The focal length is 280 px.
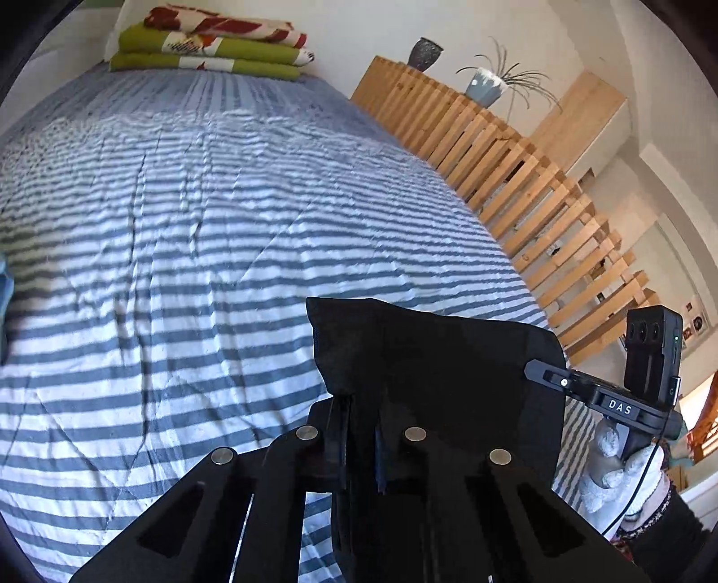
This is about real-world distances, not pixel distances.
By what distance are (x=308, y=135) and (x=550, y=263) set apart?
0.604 metres

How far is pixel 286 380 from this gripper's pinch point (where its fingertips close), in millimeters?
85

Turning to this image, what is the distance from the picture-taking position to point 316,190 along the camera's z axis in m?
0.364

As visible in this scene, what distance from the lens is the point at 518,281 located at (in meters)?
0.522

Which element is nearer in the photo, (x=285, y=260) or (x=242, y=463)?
(x=242, y=463)

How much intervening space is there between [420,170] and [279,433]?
27.17 inches

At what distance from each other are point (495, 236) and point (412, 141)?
464 mm

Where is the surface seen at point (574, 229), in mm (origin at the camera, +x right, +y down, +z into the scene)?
(503, -176, 486)

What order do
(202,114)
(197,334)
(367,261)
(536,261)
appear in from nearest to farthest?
(197,334) → (367,261) → (202,114) → (536,261)

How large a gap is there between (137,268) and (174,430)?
0.459ft

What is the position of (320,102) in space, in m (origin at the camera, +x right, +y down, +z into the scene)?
(-0.139, -0.719, 0.783)

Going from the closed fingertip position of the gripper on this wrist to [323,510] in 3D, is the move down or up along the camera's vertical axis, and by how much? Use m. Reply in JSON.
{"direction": "down", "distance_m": 0.103}

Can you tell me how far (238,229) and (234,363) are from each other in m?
0.145

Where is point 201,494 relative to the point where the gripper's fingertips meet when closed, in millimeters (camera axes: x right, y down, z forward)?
(-43, 18, -77)

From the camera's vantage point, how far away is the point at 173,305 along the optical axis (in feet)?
0.595

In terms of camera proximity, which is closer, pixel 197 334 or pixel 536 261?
pixel 197 334

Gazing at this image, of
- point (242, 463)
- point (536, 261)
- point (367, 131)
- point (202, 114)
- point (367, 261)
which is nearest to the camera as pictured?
point (242, 463)

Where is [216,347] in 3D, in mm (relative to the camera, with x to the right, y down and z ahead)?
(-105, 32, 182)

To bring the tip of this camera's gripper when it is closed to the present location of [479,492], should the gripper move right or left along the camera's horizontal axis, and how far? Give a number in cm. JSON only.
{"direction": "right", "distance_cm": 3.5}

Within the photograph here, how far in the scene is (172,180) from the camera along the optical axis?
25.1 centimetres

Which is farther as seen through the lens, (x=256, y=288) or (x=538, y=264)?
(x=538, y=264)

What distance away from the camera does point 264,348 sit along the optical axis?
0.657 ft

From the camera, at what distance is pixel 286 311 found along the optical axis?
0.753 ft

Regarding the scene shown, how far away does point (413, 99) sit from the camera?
2.587 ft

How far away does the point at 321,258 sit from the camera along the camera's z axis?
0.286 m

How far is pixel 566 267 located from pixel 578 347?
18.3 cm

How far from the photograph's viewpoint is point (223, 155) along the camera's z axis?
1.061 ft
